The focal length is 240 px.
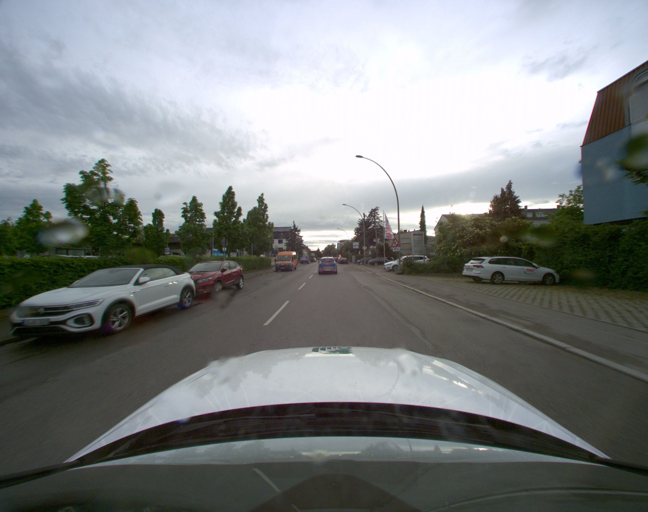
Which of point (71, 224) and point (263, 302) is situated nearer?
point (263, 302)

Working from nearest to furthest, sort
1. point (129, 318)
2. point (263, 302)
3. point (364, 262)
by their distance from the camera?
1. point (129, 318)
2. point (263, 302)
3. point (364, 262)

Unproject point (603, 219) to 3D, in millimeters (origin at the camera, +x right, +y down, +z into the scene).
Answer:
(15751, -1966, 13881)

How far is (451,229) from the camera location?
77.8ft

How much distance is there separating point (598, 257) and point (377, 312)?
12.3 metres

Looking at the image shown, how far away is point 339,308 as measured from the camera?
7163 millimetres

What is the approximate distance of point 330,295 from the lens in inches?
377

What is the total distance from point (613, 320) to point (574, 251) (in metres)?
9.71

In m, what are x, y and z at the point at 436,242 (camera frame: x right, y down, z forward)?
(11.21, -1.26, 25.29)

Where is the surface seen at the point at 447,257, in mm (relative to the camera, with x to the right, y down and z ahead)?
(9148, 244, 18648)

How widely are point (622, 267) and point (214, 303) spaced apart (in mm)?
17022

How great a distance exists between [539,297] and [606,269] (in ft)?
21.8

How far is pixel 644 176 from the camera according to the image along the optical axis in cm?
842

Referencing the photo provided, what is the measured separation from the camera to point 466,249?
1890 cm

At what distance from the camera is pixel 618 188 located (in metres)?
13.1

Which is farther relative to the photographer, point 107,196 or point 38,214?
point 38,214

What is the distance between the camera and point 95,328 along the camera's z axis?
4.99 metres

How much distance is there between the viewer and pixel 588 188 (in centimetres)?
1462

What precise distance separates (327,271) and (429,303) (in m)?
13.8

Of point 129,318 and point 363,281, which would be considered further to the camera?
point 363,281

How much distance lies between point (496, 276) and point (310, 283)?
9.85 meters

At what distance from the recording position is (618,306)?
6.41 m

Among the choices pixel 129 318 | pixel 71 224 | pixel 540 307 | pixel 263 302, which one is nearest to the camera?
pixel 129 318
